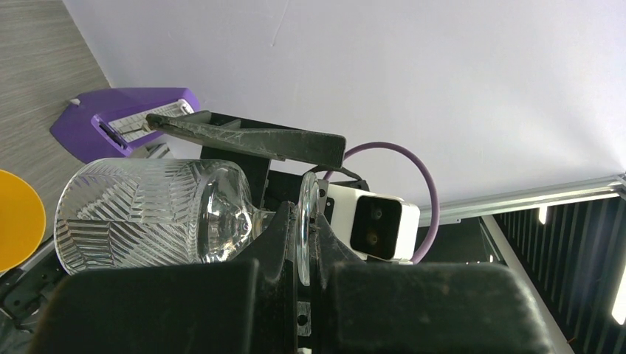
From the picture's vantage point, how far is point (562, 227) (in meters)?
3.135

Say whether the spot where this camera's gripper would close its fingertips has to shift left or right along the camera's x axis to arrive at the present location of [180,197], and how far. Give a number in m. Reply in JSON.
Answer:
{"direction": "left", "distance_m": 0.062}

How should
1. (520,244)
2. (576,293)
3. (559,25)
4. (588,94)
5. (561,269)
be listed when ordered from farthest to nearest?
(520,244)
(561,269)
(576,293)
(588,94)
(559,25)

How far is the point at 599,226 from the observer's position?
263.5cm

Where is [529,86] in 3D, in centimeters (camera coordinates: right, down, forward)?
(40.4, -17.0, 58.9)

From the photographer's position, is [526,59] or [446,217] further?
[446,217]

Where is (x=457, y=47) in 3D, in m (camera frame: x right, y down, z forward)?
(0.256, -0.231, 0.560)

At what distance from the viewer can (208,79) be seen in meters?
0.622

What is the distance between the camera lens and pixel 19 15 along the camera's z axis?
0.453 metres

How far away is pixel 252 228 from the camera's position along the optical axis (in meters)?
0.176

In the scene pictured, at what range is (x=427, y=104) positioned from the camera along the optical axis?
0.620 metres

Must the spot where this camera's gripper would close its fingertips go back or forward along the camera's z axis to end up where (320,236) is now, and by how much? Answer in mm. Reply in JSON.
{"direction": "back", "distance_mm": 43}

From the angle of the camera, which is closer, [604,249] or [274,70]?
[274,70]

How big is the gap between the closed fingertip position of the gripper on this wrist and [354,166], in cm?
57.4

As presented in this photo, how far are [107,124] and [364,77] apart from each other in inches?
17.28

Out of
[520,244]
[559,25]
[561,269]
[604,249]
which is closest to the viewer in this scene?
[559,25]

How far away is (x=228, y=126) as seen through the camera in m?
0.203

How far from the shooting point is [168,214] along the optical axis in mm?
155

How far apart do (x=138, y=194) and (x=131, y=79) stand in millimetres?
561

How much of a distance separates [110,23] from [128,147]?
24.8 cm

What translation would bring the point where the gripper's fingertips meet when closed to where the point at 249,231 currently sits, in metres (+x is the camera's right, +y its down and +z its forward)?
(-0.032, 0.011, 0.025)

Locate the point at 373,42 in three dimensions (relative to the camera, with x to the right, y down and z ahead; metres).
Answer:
(0.108, -0.241, 0.565)

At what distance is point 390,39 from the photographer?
561 mm

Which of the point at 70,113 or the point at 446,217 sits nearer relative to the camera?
the point at 70,113

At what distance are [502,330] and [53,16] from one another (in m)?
0.693

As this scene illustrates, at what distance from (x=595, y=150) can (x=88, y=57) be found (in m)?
0.991

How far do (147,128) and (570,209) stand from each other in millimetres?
3769
